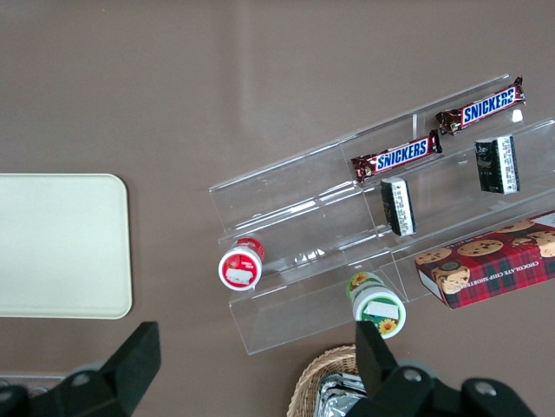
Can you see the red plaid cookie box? yes
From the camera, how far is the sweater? No sweater in view, so I can't say.
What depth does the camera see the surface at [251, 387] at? 625mm, roughly.
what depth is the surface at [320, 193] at Close to 576mm.
